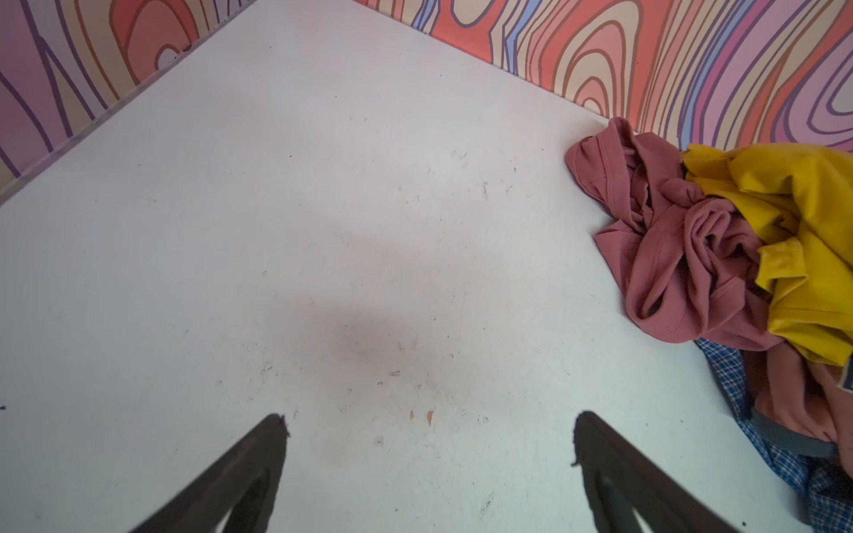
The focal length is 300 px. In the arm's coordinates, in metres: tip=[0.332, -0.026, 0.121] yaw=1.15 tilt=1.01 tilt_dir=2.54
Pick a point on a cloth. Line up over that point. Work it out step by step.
Cloth: at (679, 247)
Spot straight below the gripper: (378, 440)
Error right in the picture ≈ 0.245 m
Error up in the picture ≈ 0.136 m
Picture right, in the arm's axes = (cos(yaw), sin(yaw)) = (cos(1.15), sin(1.15)) = (0.408, 0.913)
Picture up, in the arm's axes = (-sin(yaw), cos(yaw)) = (-0.913, 0.408)
Move = error right · picture right + error up · picture up = 0.245 · (0.408, 0.913) + 0.136 · (-0.913, 0.408) = (-0.024, 0.279) m
Goal = tip + move = (0.332, -0.026) + (-0.024, 0.279) = (0.308, 0.253) m
Distance to move = √((-0.024)² + 0.279²) = 0.280 m
Lined up before moving (within 0.02 m)? 0.280 ≥ 0.02, so no
